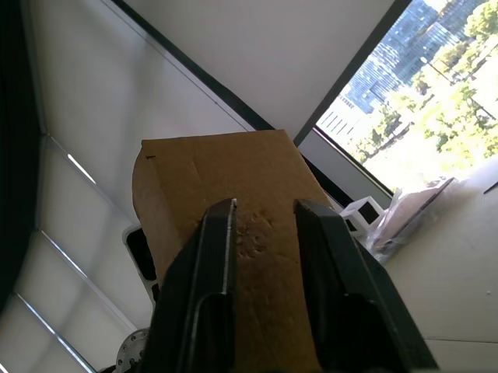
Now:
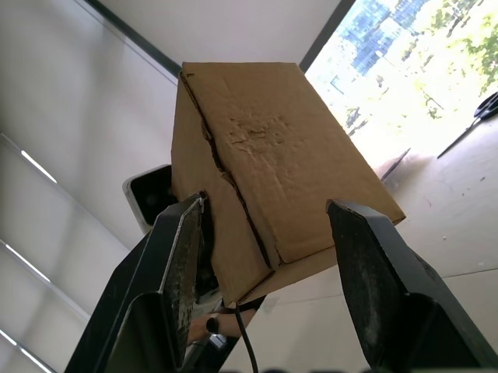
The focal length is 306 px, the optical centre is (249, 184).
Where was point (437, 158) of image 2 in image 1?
[484, 194]
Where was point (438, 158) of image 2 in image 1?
[484, 193]
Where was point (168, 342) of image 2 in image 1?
on the gripper
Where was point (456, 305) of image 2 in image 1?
on the gripper
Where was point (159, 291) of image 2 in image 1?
on the gripper
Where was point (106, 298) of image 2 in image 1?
on the gripper
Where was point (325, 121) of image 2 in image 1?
moved
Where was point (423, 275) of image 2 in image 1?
on the gripper
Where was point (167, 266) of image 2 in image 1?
on the gripper
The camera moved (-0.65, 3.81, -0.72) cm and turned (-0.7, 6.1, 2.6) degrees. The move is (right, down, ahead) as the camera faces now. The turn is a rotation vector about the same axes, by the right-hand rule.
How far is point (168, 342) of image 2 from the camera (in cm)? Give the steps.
Same point in image 1: it moves with the camera, so can't triangulate
Depth by eye: about 6.5 cm
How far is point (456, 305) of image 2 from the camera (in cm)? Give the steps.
Same point in image 1: it moves with the camera, so can't triangulate
Depth by eye: about 6.1 cm
